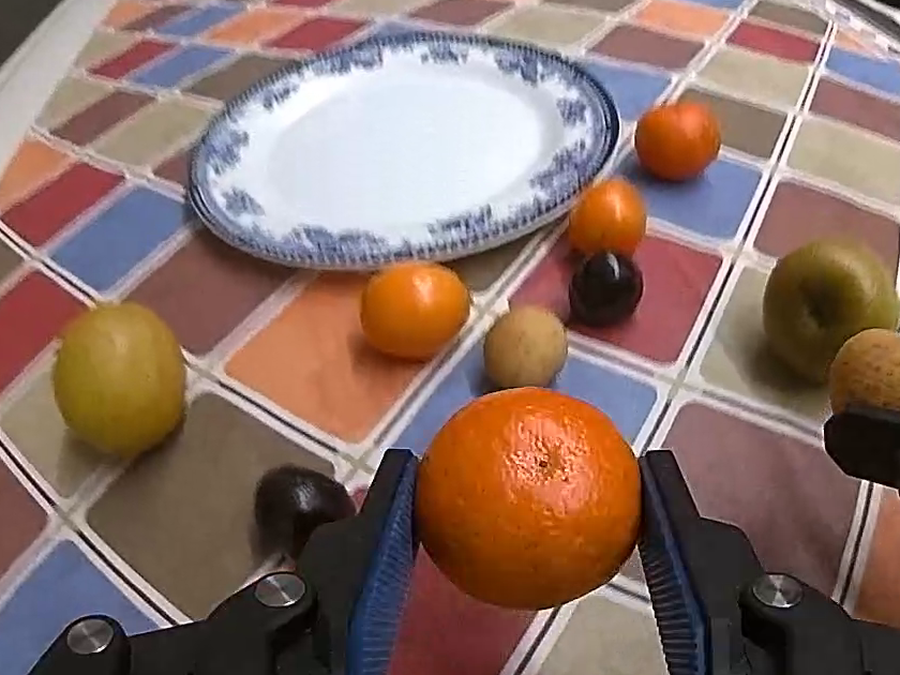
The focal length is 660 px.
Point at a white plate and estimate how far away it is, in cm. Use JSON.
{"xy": [401, 145], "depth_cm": 32.5}
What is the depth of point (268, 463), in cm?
19.8
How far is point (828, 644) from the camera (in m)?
0.064
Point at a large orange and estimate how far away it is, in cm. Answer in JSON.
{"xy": [525, 483], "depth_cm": 10.0}
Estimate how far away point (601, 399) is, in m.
0.217
